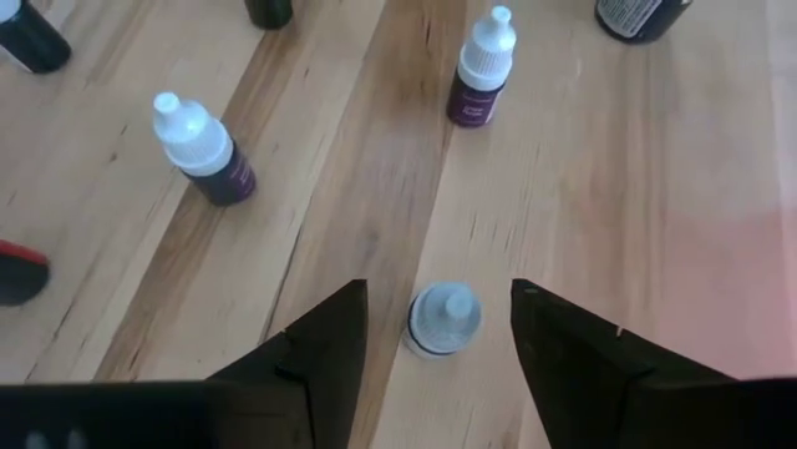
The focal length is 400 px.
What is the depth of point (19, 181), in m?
0.142
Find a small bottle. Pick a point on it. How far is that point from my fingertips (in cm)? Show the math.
Where the fingertips would meet: at (444, 294), depth ~ 10.9 cm
Small bottle: at (201, 147), depth ~ 11.1 cm
Forward = object depth - fingertip depth = 11.1 - 10.9 = 0.2 cm
Right of the fingertips ~ -6.7 cm
Down from the fingertips ~ -4.0 cm
Straight-line distance = sqrt(forward**2 + right**2 + down**2) = sqrt(0.2**2 + (-6.7)**2 + (-4.0)**2) = 7.8 cm
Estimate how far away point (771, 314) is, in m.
0.145
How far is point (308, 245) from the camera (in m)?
0.142
